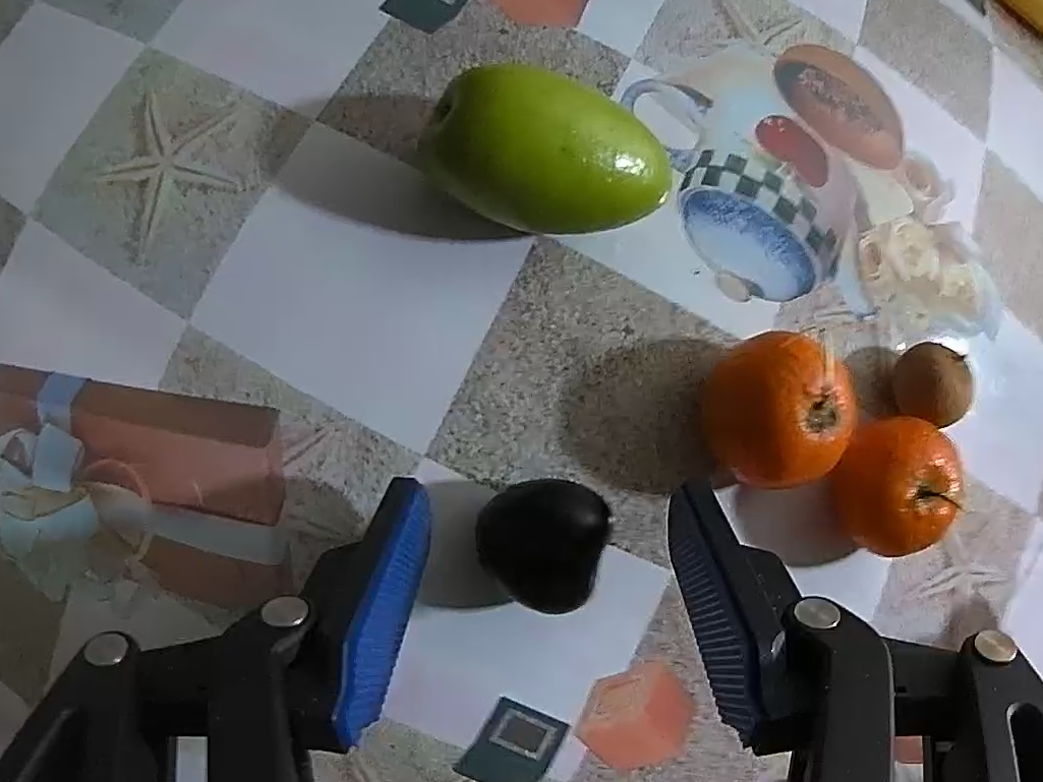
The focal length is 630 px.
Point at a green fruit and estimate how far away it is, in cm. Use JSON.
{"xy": [529, 146], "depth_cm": 12.3}
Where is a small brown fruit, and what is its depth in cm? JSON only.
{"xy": [930, 376], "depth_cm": 14.6}
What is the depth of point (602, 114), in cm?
12.9
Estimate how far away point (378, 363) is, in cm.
14.2
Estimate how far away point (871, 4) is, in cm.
19.3
